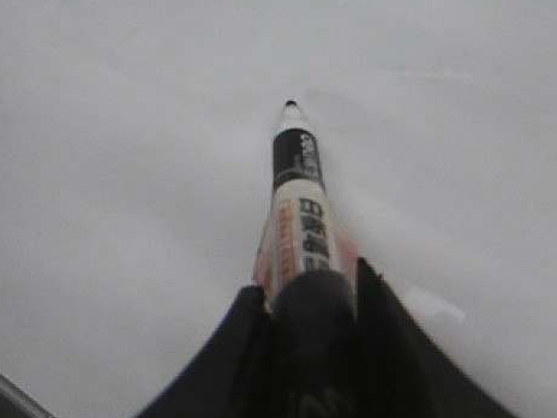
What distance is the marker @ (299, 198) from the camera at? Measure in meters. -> 0.158m
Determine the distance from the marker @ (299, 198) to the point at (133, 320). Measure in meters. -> 0.193m
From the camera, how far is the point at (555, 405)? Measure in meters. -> 0.225m
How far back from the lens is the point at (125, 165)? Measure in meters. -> 0.305m
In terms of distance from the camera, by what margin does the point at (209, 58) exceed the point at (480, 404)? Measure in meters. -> 0.188m
